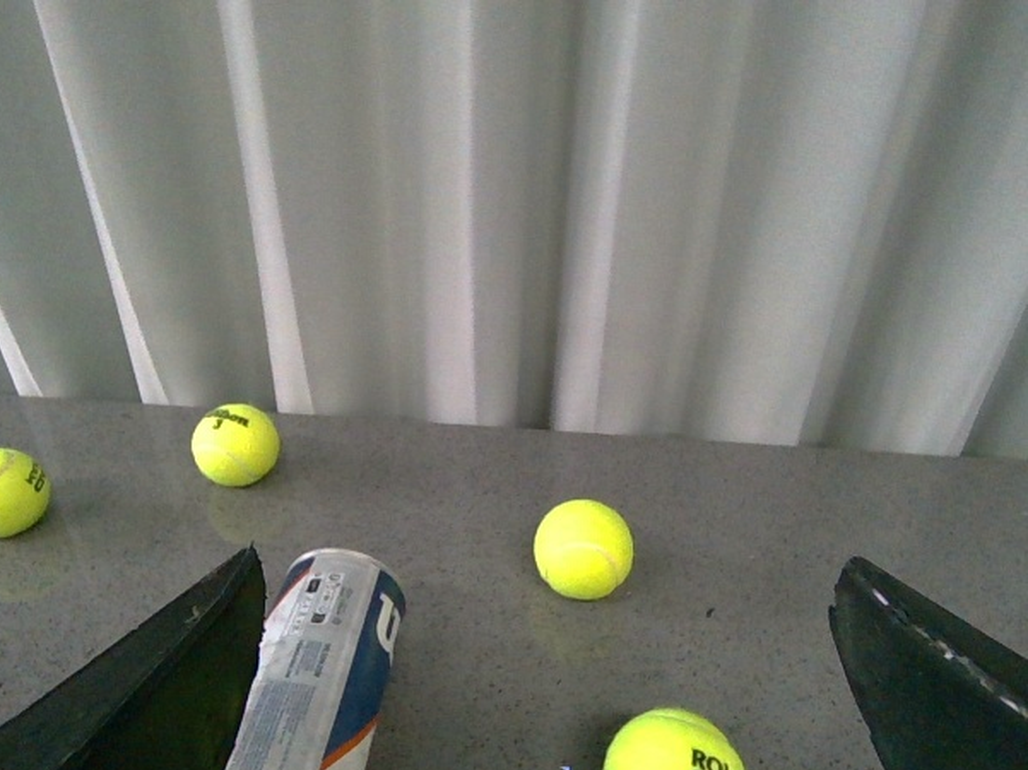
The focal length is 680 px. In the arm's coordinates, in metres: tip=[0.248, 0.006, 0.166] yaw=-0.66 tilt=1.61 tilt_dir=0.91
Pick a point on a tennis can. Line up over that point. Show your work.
Tennis can: at (315, 688)
Spot straight below the gripper: below the image
Gap right in the image ≈ -0.091 m
Gap up in the image ≈ 0.146 m
Image right, in the arm's axes = (cos(yaw), sin(yaw)) = (cos(-0.66), sin(-0.66)) = (0.790, -0.613)
Image up, in the arm's axes = (-sin(yaw), cos(yaw)) = (0.613, 0.790)
Move = gap right * image right + gap up * image up = -0.091 * (0.790, -0.613) + 0.146 * (0.613, 0.790) = (0.018, 0.171) m
New position = tip + move = (0.248, 0.006) + (0.018, 0.171) = (0.266, 0.177) m
Length of the move = sqrt(0.018^2 + 0.171^2) = 0.172 m
Already lined up (within 0.02 m)? 0.172 >= 0.02, so no
